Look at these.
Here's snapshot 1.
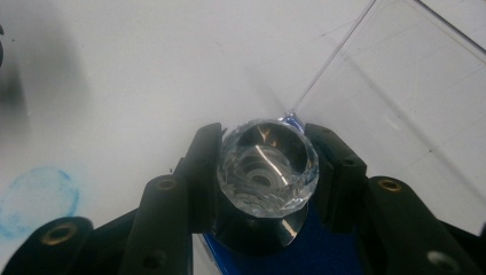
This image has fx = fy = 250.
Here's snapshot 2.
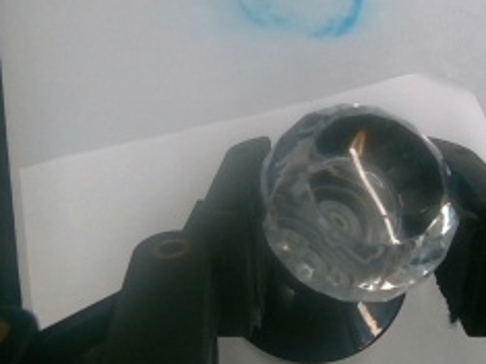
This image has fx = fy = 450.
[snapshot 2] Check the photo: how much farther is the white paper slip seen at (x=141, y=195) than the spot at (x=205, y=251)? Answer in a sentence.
The distance from the camera to the white paper slip seen at (x=141, y=195) exceeds that to the spot at (x=205, y=251) by 0.066 m.
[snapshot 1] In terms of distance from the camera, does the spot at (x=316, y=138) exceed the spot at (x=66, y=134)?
No.
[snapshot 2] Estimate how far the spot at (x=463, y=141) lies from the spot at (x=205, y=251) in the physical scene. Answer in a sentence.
Going straight from the spot at (x=205, y=251) to the spot at (x=463, y=141) covers 0.110 m.
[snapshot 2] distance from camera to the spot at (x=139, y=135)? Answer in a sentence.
The picture puts the spot at (x=139, y=135) at a depth of 0.148 m.
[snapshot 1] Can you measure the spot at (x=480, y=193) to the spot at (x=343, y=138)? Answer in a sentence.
The actual distance between the spot at (x=480, y=193) and the spot at (x=343, y=138) is close to 0.089 m.
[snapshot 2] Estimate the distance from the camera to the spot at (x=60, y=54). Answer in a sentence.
Looking through the camera, the spot at (x=60, y=54) is about 0.159 m away.
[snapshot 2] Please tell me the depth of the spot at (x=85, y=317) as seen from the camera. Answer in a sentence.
Looking through the camera, the spot at (x=85, y=317) is about 0.071 m away.
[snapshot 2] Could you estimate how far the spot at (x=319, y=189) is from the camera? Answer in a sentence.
Seen from the camera, the spot at (x=319, y=189) lies at a depth of 0.083 m.
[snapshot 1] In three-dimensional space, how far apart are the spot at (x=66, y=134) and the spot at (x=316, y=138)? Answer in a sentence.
Taking depth into account, the spot at (x=66, y=134) and the spot at (x=316, y=138) are 0.171 m apart.
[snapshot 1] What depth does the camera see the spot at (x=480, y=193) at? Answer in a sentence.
The camera is separated from the spot at (x=480, y=193) by 0.156 m.
